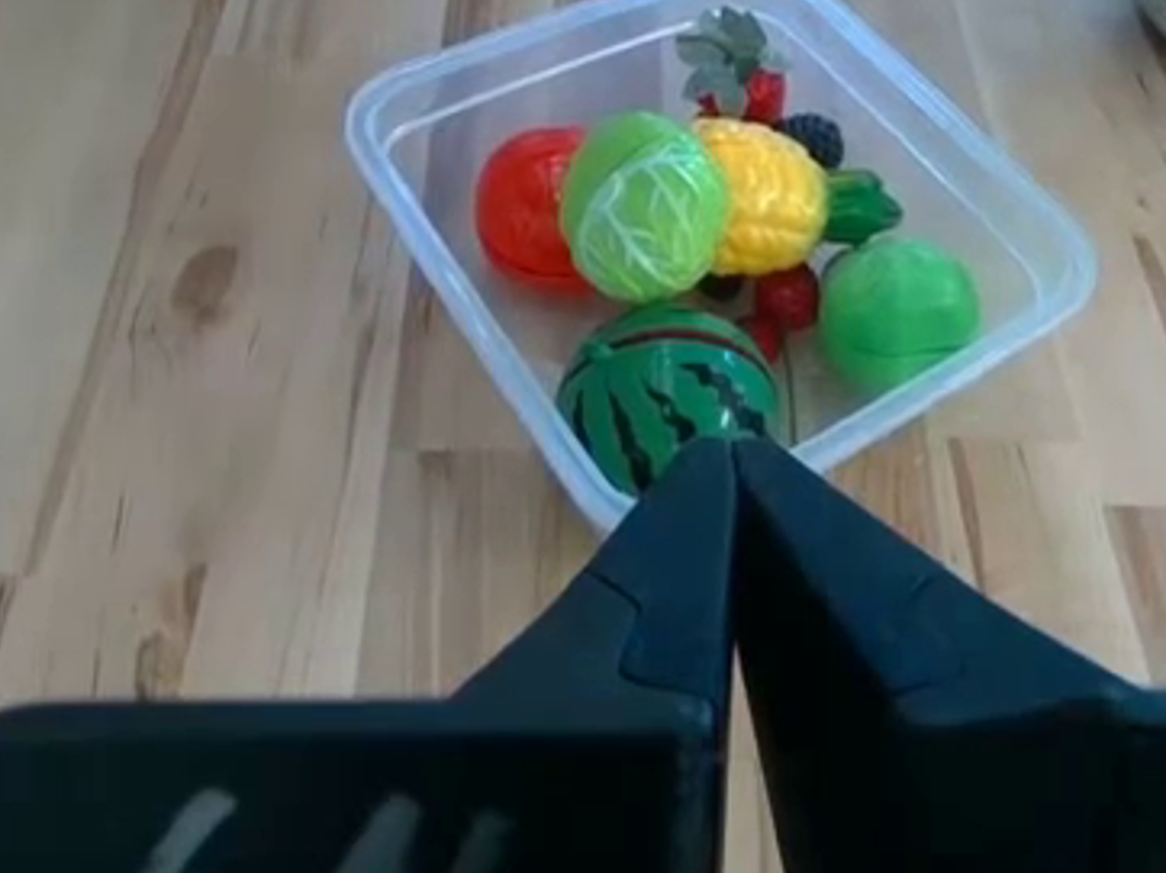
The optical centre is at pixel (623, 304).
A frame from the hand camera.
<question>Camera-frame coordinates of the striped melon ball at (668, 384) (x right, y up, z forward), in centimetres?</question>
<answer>(1.0, -2.1, 27.5)</answer>
